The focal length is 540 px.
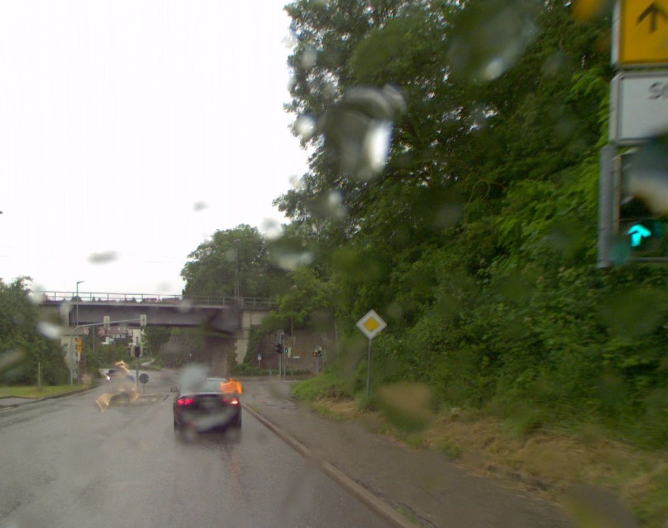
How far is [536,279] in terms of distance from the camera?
10.6 m

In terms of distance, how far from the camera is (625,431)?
297 inches

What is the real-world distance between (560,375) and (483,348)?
2.36m

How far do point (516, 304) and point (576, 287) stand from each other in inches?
63.5

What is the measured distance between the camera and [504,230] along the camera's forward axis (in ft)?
40.6

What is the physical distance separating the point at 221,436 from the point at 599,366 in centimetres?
775

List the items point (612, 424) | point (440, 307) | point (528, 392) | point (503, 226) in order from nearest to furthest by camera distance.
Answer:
point (612, 424), point (528, 392), point (440, 307), point (503, 226)

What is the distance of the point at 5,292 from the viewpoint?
4307cm

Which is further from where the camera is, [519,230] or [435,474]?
[519,230]

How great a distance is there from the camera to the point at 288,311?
201 ft

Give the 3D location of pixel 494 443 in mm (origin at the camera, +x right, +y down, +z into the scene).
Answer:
(2412, 2806, 8976)

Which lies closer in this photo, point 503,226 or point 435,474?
point 435,474

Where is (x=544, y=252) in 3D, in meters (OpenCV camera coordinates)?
(3.19, -0.08, 10.02)

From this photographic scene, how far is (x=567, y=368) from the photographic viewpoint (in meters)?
8.41

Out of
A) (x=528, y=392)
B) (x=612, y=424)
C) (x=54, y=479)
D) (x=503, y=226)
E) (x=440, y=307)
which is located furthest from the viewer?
(x=503, y=226)

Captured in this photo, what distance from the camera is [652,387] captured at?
7625 millimetres

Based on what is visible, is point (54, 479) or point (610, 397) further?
point (610, 397)

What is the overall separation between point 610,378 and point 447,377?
4.38 meters

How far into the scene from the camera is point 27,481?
21.2ft

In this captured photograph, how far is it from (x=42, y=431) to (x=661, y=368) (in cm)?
1282

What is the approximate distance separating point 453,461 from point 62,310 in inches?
2179

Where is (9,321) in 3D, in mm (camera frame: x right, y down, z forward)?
(-28361, 4490, 42475)

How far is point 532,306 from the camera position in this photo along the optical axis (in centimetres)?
959
